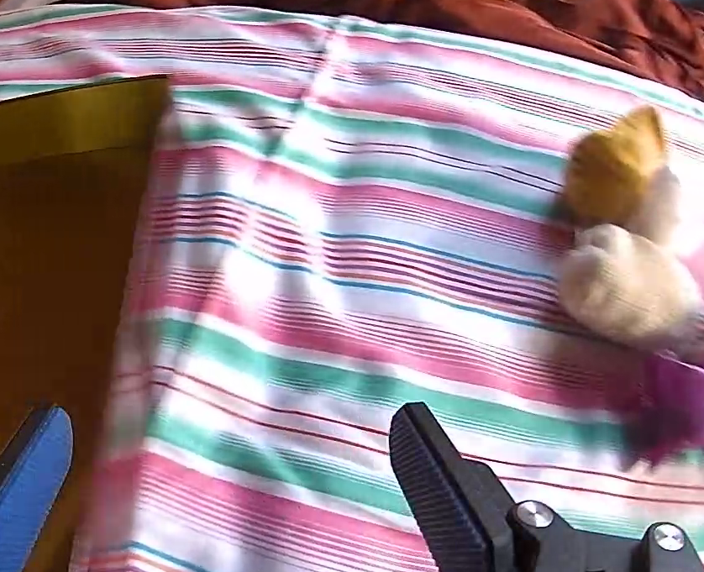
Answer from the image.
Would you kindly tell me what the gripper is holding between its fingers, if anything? Nothing
Estimate the distance between the camera and the cream knit ball at 623,286. Tell me briefly. 21.6 centimetres.
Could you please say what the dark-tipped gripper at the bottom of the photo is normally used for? It is normally used for grasping and picking up objects.
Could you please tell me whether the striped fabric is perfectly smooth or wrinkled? Wrinkled
